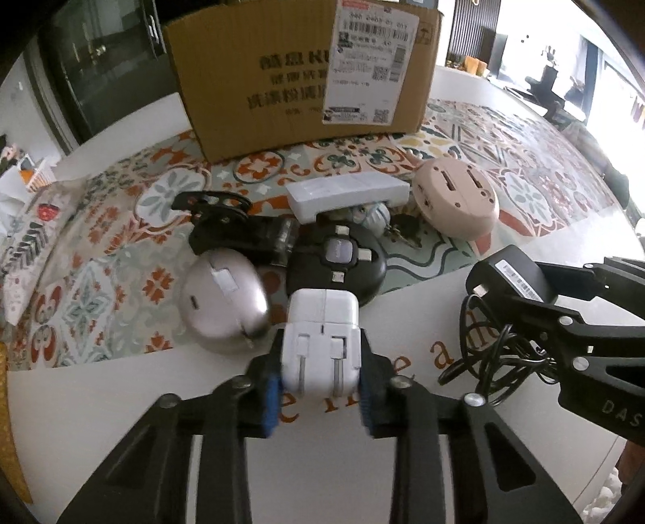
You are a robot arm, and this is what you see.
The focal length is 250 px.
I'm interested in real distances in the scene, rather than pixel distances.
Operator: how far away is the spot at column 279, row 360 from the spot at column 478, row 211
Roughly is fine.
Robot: I get 151 mm.
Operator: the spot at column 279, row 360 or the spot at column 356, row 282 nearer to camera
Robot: That would be the spot at column 279, row 360.
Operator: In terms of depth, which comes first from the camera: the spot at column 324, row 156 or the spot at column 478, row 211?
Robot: It's the spot at column 478, row 211.
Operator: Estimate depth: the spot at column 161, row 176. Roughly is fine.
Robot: About 216 mm from the camera.
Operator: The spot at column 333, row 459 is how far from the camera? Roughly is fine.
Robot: The camera is 104 mm from the spot at column 333, row 459.
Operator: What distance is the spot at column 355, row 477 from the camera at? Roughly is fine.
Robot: I'd estimate 98 mm.
